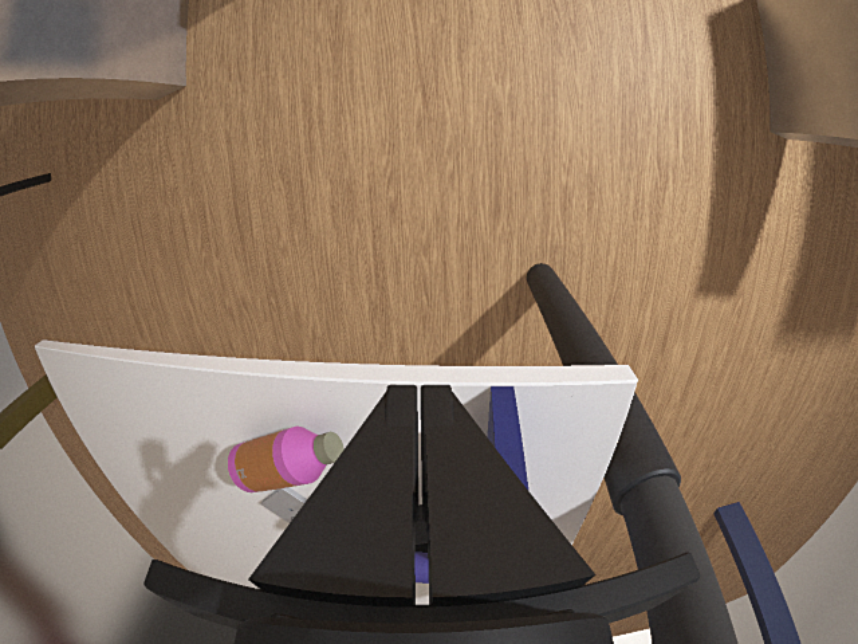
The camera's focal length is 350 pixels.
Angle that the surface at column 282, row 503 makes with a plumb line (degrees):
89°
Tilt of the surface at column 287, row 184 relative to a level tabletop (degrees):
0°
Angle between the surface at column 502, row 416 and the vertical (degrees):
0°
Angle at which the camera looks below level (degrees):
64°
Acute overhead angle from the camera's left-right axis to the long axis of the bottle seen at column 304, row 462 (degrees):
27°
